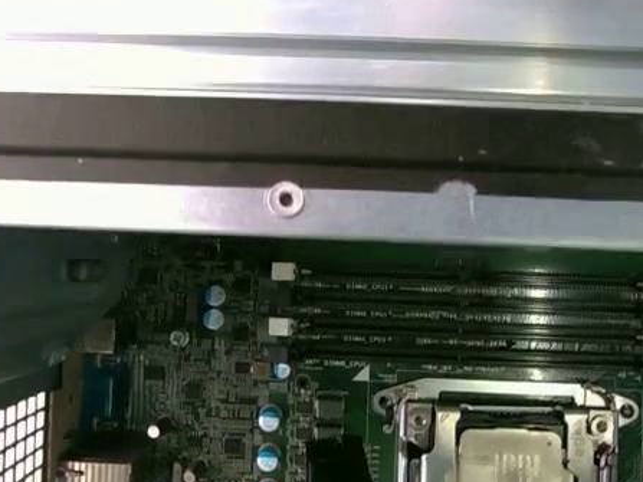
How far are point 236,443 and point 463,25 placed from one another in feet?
0.665

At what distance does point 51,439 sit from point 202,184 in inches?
5.93

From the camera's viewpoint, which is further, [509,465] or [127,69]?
[127,69]

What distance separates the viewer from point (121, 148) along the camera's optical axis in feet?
0.250

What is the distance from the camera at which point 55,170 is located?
0.252ft

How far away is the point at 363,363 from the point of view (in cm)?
22.4

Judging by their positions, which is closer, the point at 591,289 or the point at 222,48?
the point at 591,289

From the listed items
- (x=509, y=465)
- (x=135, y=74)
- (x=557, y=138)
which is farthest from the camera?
(x=135, y=74)

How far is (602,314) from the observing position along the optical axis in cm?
22.4

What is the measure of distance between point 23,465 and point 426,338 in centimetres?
14.6

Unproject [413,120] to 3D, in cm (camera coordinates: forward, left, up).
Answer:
(7.6, -1.2, 1.6)

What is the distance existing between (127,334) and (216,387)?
0.041 metres

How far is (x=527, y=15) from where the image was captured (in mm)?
256

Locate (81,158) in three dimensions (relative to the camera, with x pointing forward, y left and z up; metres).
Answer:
(0.077, 0.033, 0.011)

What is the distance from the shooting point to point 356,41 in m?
0.254

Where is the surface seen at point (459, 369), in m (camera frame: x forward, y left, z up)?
(0.223, -0.053, -0.050)

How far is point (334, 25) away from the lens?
0.834ft

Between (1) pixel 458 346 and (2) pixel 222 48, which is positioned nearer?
(1) pixel 458 346

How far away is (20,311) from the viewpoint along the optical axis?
117 mm

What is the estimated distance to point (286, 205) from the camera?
0.078 m

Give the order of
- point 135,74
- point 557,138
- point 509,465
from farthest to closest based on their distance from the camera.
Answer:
point 135,74, point 509,465, point 557,138

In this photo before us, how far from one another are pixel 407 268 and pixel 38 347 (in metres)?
0.136
